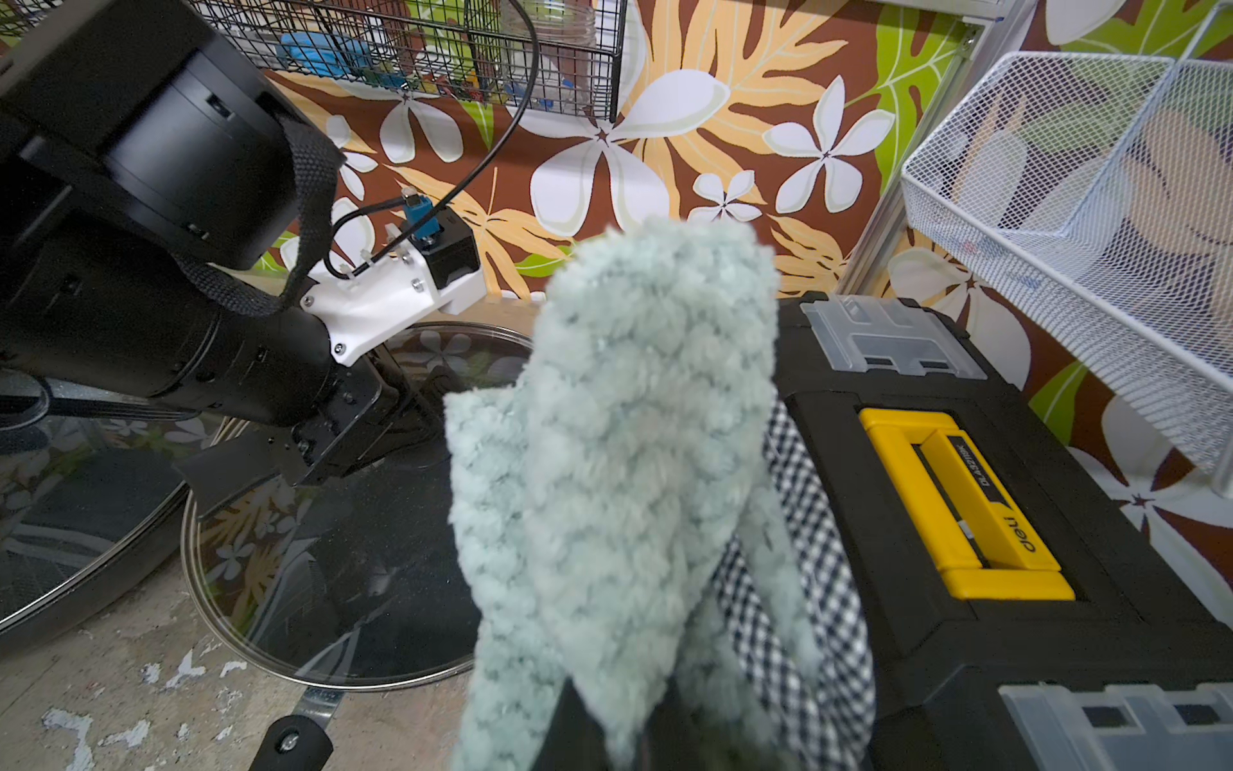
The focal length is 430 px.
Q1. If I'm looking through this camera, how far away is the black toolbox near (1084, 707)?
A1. 0.191 meters

